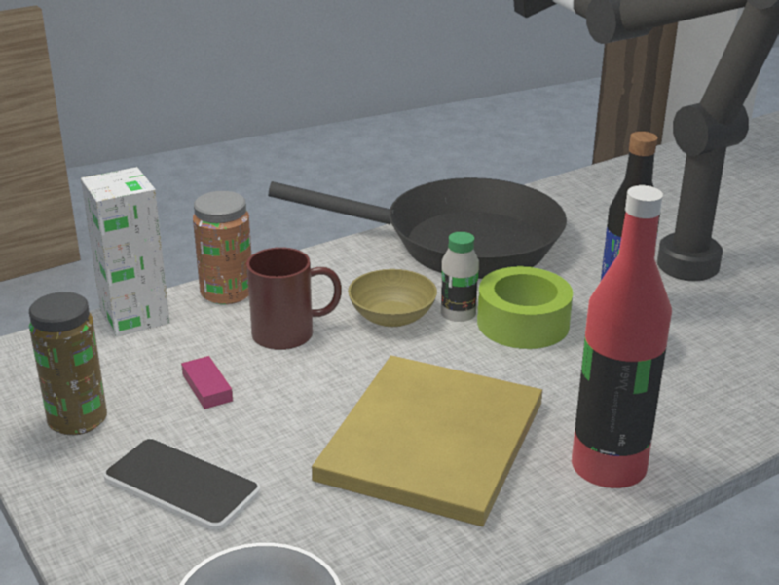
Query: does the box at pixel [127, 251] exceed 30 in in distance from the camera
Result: Yes
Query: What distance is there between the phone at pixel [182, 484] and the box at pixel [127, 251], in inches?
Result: 12.6 in
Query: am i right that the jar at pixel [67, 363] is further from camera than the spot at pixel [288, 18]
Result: No
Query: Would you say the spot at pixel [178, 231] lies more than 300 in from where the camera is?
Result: No
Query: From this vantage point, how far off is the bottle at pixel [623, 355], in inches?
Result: 39.9 in
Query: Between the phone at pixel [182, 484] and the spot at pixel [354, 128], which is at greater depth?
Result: The spot at pixel [354, 128]
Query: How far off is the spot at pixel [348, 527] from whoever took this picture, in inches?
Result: 41.1 in
